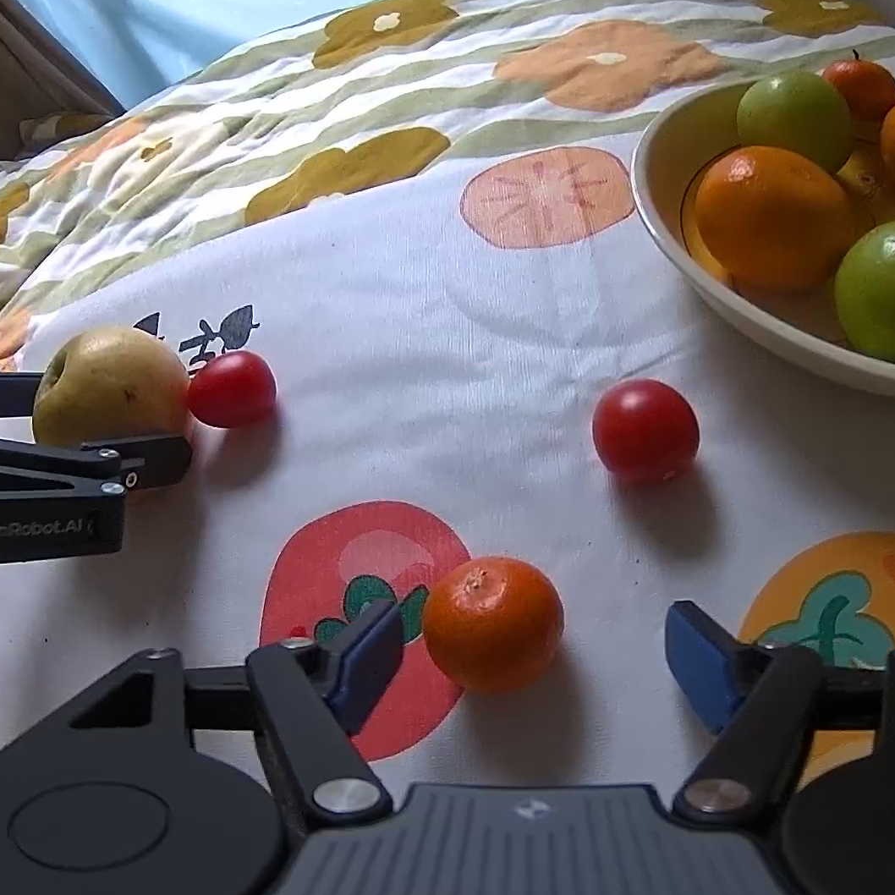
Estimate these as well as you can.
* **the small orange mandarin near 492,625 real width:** 1.5 inches.
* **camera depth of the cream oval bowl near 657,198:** 8.8 inches.
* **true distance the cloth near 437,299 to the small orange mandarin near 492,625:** 5.9 inches.
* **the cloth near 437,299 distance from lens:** 10.0 inches.
